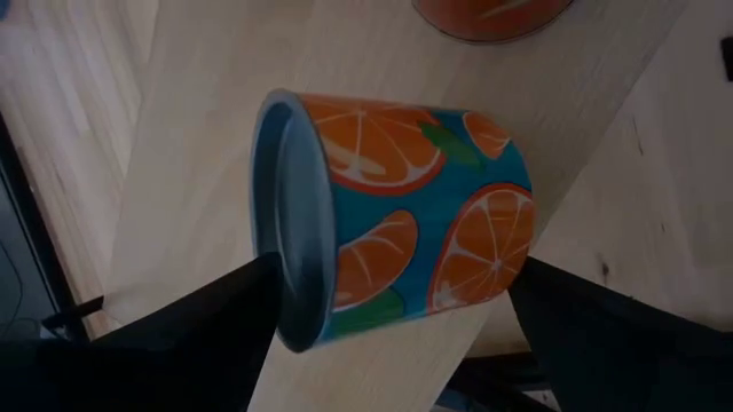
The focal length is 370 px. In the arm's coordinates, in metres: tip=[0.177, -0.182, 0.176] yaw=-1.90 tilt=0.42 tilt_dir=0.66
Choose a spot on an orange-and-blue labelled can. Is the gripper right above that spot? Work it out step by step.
Orange-and-blue labelled can: at (400, 218)
Going straight down, the gripper lands at: (403, 274)
Offset right in the image ≈ 0.007 m
Offset up in the image ≈ 0.022 m
Image right, in the arm's axes = (cos(yaw), sin(yaw)) = (cos(-1.90), sin(-1.90)) = (-0.323, -0.946)
Image up, in the arm's axes = (-sin(yaw), cos(yaw)) = (0.946, -0.323)
Move = offset right × image right + offset up × image up = 0.007 × (-0.323, -0.946) + 0.022 × (0.946, -0.323) = (0.019, -0.014) m
Target = tip + move = (0.177, -0.182) + (0.019, -0.014) = (0.196, -0.196) m
Distance to move = √(0.019² + (-0.014)²) = 0.024 m
Lined up (within 0.02 m)? 0.024 ≥ 0.02, so no
